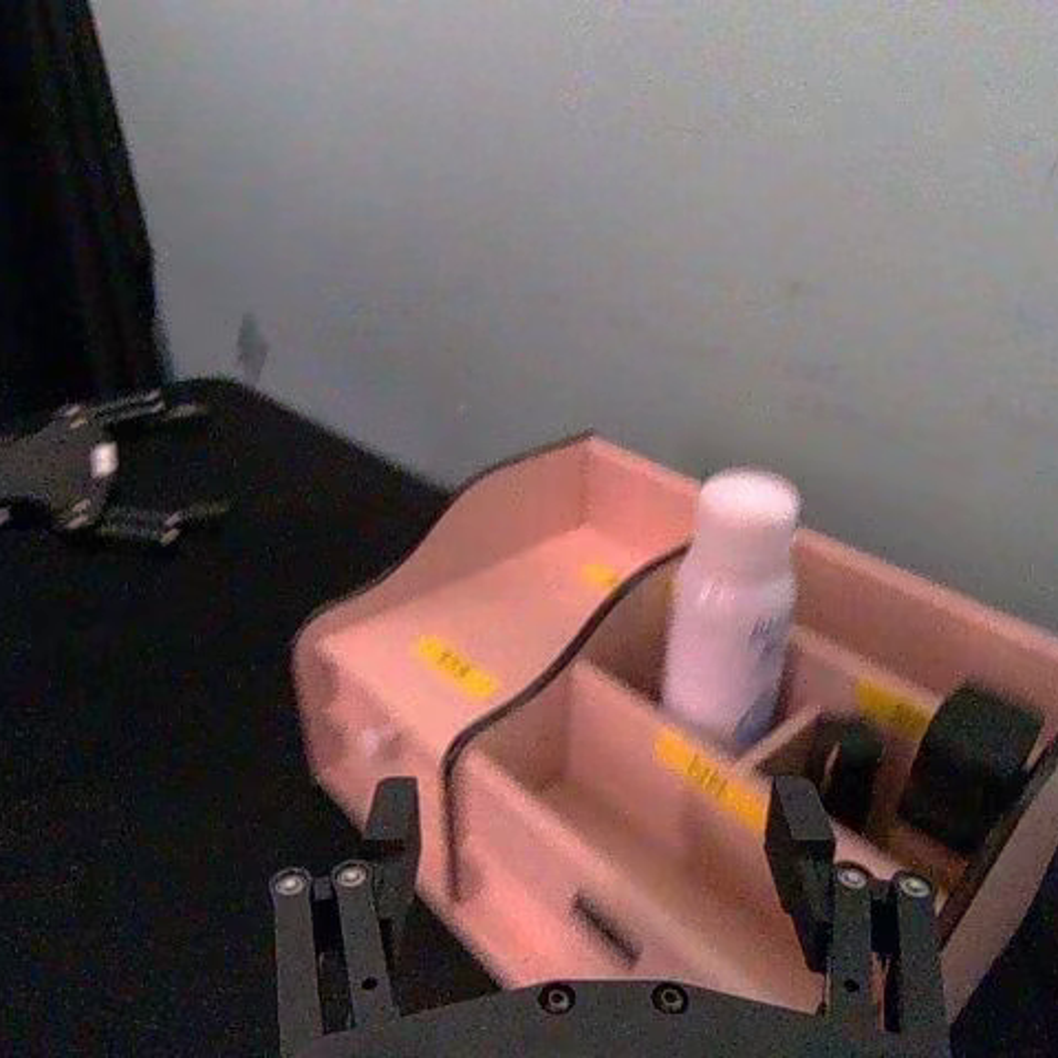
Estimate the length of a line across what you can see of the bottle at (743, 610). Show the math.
Actual size ≈ 4.3 cm
Edge pixels: (672, 600), (792, 617)
Apparent size = √((792 - 672)² + (617 - 600)²) = 121 px
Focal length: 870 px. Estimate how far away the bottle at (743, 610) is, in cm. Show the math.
Distance from the camera = focal length · actual size / apparent size = 870 · 4.3 / 121 = 30.9 cm
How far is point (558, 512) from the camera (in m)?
0.485
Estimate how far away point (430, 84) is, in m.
0.581
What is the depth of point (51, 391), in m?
0.983
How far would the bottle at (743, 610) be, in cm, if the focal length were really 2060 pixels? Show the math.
Distance from the camera = focal length · actual size / apparent size = 2060 · 4.3 / 121 = 73.2 cm
